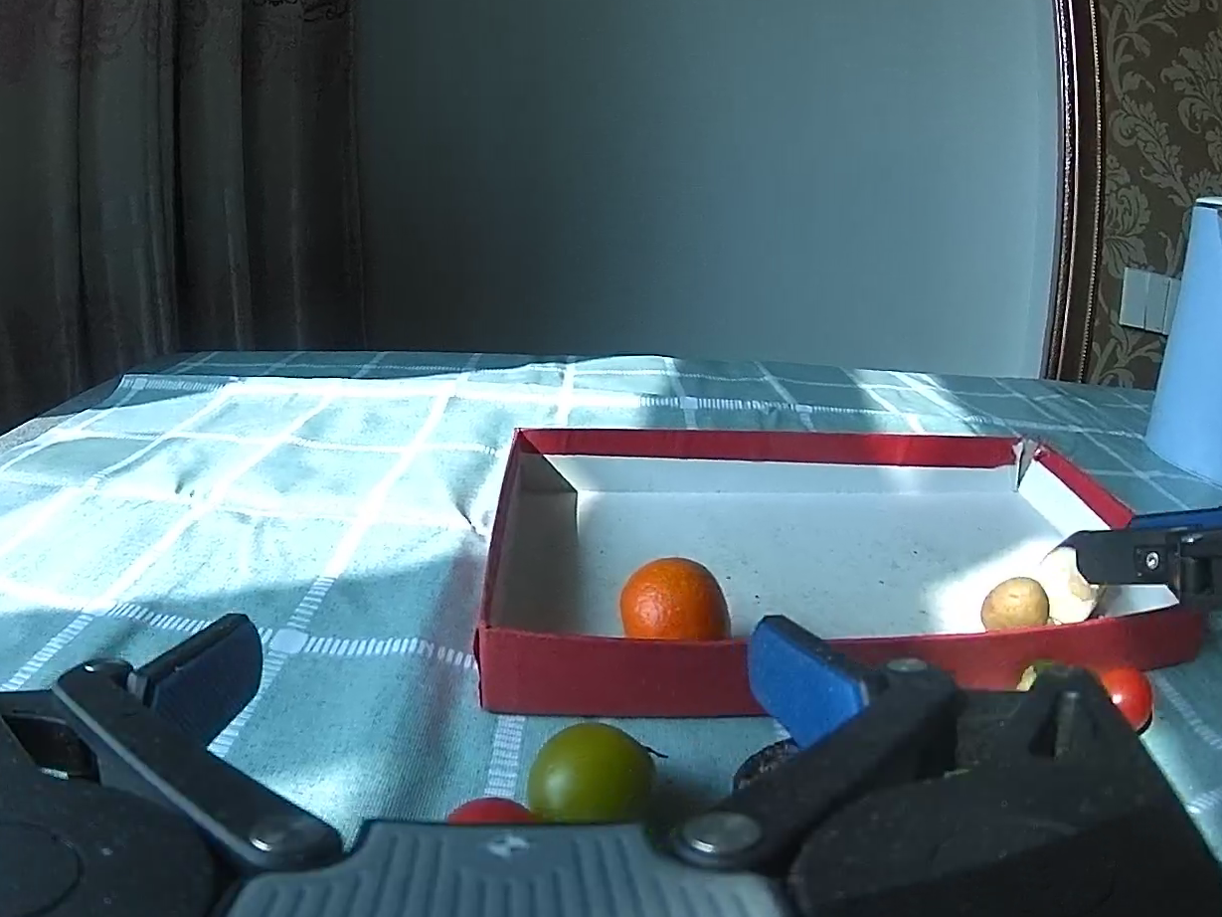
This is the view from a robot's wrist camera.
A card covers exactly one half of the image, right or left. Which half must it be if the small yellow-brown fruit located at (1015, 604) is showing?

left

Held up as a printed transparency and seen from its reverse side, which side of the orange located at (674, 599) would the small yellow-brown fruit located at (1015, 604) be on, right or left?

left

